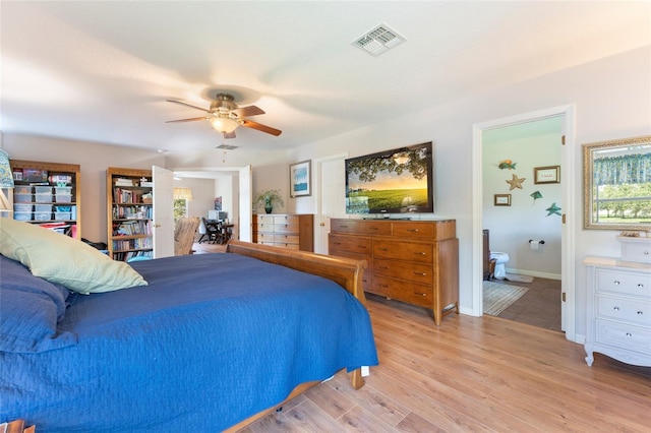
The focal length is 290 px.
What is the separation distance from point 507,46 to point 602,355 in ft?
8.10

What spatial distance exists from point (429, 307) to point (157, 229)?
4495mm

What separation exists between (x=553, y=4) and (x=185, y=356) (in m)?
2.70

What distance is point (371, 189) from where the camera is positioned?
3875 mm

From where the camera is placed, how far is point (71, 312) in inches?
47.9

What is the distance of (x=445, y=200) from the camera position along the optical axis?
3.34m

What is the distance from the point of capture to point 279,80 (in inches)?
104

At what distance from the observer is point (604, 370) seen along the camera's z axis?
80.3 inches

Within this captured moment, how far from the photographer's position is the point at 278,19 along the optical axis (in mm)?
1815

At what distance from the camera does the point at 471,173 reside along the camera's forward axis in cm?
310

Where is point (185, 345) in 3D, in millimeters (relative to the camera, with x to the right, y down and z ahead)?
(-562, 517, 1158)

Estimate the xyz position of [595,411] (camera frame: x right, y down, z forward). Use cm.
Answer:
(153, 110, 163)

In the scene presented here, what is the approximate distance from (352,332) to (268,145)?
14.0ft

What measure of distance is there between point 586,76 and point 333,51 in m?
2.15

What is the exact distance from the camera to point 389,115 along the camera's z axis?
143 inches

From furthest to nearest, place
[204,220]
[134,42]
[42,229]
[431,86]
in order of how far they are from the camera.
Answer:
[204,220] > [431,86] > [134,42] > [42,229]

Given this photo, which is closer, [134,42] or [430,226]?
[134,42]

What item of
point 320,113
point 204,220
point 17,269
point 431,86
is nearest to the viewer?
point 17,269

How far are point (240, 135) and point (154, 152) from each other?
2.23m

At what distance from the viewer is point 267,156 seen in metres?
5.88

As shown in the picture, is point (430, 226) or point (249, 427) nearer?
point (249, 427)

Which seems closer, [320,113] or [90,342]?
[90,342]

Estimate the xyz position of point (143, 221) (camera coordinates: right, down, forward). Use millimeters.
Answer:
(-3342, 84, 5309)
